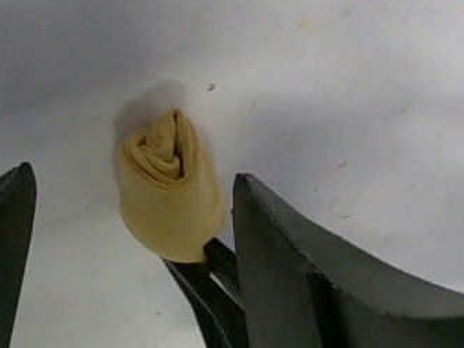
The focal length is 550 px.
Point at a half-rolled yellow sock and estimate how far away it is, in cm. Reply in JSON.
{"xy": [171, 194], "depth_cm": 19.0}
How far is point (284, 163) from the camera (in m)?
0.253
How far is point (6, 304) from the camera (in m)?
0.122
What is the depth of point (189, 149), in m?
0.198
